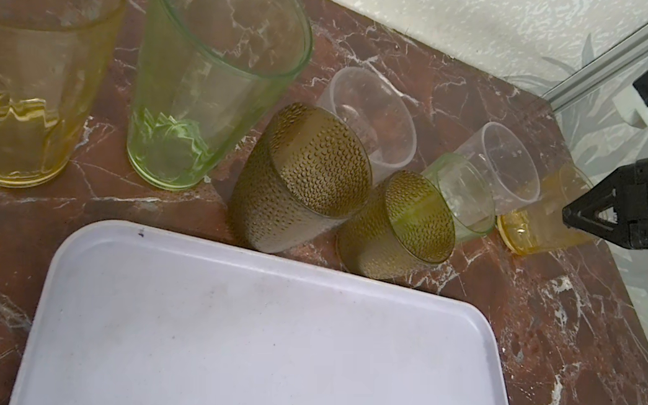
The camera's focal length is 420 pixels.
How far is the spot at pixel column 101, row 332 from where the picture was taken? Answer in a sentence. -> Looking through the camera, the spot at pixel column 101, row 332 is about 9.3 inches away.
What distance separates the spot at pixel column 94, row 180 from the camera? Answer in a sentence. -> The distance between the lens and the spot at pixel column 94, row 180 is 10.7 inches.
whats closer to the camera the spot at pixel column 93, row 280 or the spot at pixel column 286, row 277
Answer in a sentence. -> Of the spot at pixel column 93, row 280 and the spot at pixel column 286, row 277, the one in front from the camera's view is the spot at pixel column 93, row 280.
